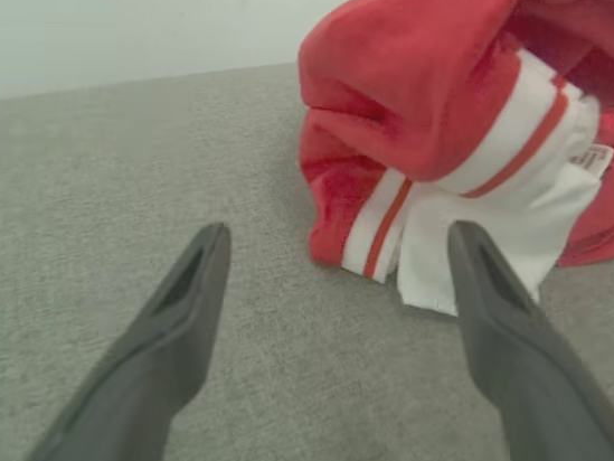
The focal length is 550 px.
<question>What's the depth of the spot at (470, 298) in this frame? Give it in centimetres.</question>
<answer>About 9.0 cm.</answer>
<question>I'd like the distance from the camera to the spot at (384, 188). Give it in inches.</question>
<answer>7.2 in or so.</answer>
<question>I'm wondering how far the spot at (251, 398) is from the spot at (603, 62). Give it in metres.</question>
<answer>Close to 0.137 m.</answer>
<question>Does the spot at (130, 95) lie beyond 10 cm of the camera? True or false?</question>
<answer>true</answer>
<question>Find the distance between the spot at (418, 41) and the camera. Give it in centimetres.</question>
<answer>The spot at (418, 41) sits about 13.1 cm away.</answer>
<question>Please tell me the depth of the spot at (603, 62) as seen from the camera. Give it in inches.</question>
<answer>Somewhere near 5.6 in.</answer>
